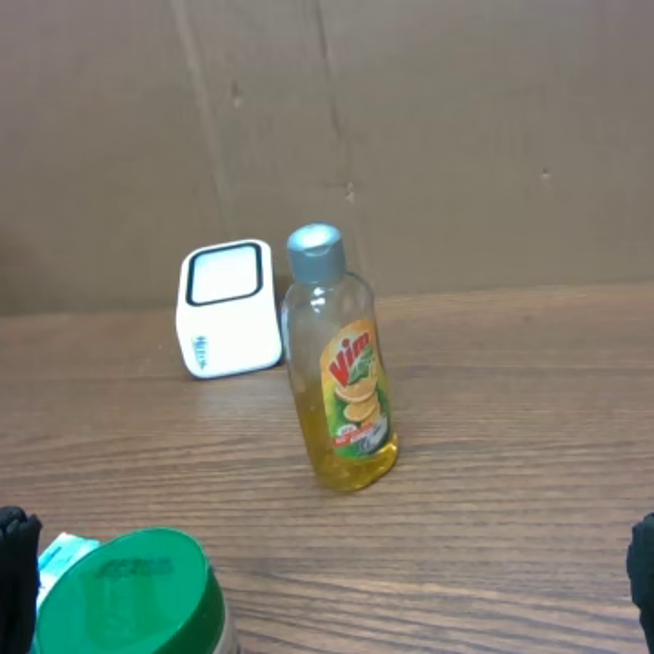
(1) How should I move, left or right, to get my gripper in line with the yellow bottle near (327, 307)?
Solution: left
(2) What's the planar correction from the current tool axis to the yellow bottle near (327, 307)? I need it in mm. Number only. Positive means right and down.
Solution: -13, 57
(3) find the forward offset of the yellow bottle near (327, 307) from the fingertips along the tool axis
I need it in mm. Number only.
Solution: 232
